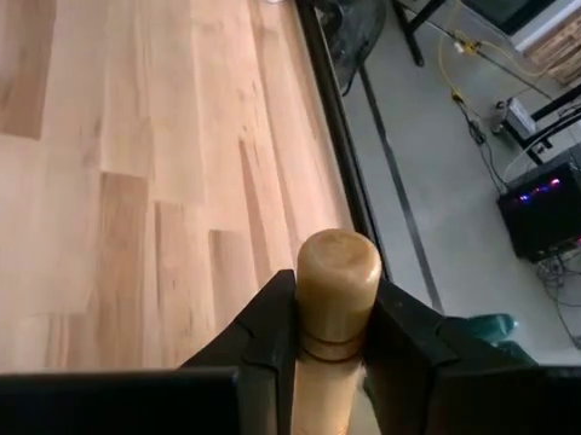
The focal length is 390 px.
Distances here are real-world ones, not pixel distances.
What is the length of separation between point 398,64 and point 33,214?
293.2 centimetres

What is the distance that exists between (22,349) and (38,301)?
0.031 meters

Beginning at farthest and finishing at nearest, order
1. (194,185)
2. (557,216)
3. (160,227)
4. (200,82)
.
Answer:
(557,216) > (200,82) > (194,185) > (160,227)

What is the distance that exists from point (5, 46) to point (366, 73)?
7.915ft

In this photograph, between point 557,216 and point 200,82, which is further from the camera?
point 557,216

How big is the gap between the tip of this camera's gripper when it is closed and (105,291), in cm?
23.0

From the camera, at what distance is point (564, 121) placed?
9.879 ft

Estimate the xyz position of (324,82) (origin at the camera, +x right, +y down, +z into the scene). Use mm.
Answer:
(49, -191, 552)

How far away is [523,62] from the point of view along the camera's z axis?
15.565 ft

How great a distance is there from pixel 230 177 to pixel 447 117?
284.4cm

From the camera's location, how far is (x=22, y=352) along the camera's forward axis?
9.50 inches

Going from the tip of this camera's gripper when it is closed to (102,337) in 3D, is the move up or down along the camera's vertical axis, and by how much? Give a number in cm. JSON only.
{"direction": "down", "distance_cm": 6.5}

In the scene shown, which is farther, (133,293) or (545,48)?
(545,48)

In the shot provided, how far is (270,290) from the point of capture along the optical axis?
9.0cm

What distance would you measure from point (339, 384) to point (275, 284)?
0.031 meters

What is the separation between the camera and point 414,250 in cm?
196.4

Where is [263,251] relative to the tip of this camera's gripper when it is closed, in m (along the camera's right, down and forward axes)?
(-0.038, 0.015, 0.268)

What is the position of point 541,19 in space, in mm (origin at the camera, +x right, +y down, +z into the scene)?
(3031, -2390, 4634)

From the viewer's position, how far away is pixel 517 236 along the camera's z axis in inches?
101.87

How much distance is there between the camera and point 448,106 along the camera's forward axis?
2966mm

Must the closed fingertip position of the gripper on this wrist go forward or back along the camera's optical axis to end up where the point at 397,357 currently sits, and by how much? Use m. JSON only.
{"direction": "back", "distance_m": 0.038}

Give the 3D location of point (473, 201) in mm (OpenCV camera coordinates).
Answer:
(1204, -107, 2546)

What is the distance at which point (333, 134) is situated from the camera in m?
0.517

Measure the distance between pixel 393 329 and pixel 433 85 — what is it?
10.764ft

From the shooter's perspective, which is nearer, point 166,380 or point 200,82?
point 166,380

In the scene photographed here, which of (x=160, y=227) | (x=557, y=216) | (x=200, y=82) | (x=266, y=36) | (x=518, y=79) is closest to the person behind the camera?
(x=160, y=227)

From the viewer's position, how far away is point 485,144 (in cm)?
305.3
